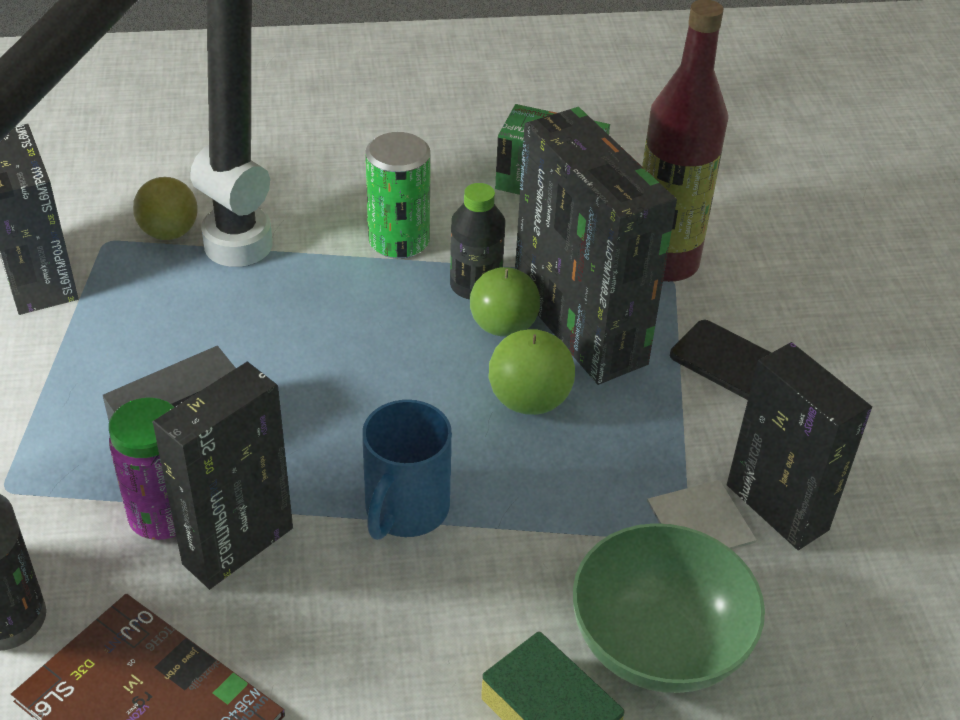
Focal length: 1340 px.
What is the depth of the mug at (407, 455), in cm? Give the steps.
Physical size: about 11.8 cm
Edges: (405, 400), (411, 536)
Apparent size = sqrt((411 - 405)^2 + (536 - 400)^2) = 136 px
Distance from the camera = focal length * physical size / apparent size = 1340 * 11.8 / 136 = 116.3 cm
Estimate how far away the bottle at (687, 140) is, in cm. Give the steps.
Physical size: about 7.4 cm
Edges: (647, 133), (722, 147)
Apparent size = sqrt((722 - 647)^2 + (147 - 133)^2) = 76 px
Distance from the camera = focal length * physical size / apparent size = 1340 * 7.4 / 76 = 130.5 cm
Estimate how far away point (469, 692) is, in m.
1.060
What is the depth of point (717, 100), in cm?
128.3
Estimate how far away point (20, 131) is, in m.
1.314
